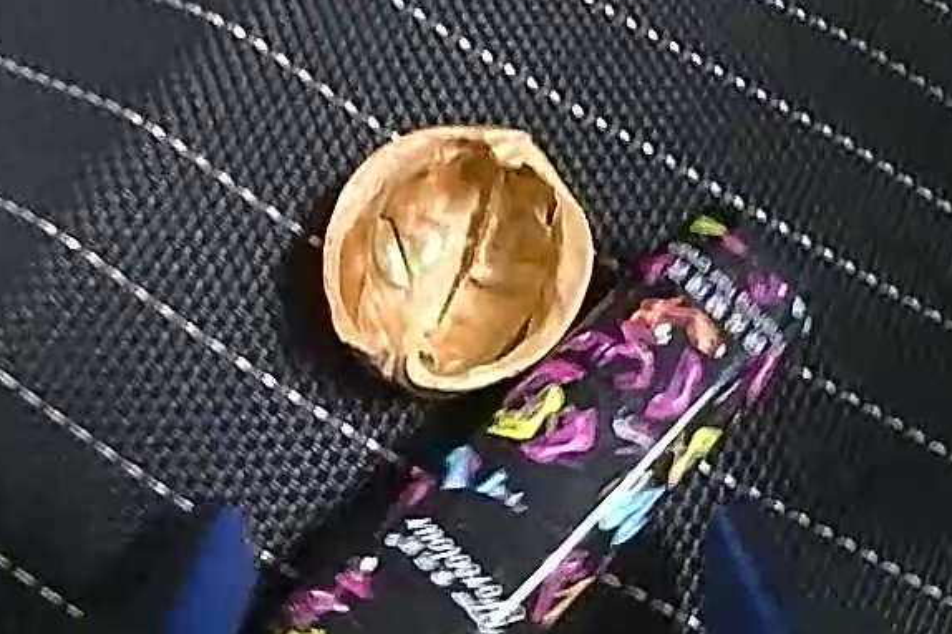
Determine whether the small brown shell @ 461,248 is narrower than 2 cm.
No.
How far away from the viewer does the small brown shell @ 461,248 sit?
5.1 in.
